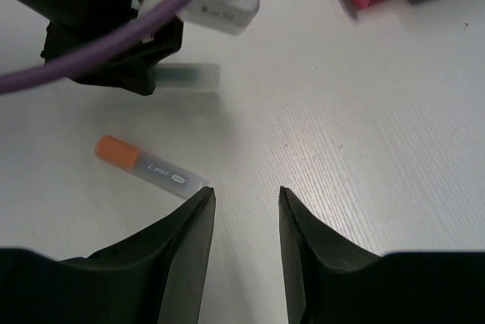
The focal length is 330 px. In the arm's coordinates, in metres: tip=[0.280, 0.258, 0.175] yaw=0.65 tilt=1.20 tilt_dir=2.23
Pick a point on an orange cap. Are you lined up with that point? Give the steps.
Orange cap: pixel (112, 150)
Going straight down, the gripper lands at: (255, 230)
Gap right in the picture ~ -0.137 m
Gap up in the picture ~ 0.071 m
Picture right, in the arm's axes = (cos(yaw), sin(yaw)) = (cos(0.65), sin(0.65)) = (0.796, 0.605)
Picture up, in the arm's axes = (-sin(yaw), cos(yaw)) = (-0.605, 0.796)
Move = gap right * picture right + gap up * picture up = -0.137 * (0.796, 0.605) + 0.071 * (-0.605, 0.796) = (-0.152, -0.026) m
Target = tip + move = (0.280, 0.258) + (-0.152, -0.026) = (0.128, 0.232) m
Distance to move = sqrt((-0.152)**2 + (-0.026)**2) = 0.154 m
Lined up (within 0.02 m)? 0.154 >= 0.02, so no
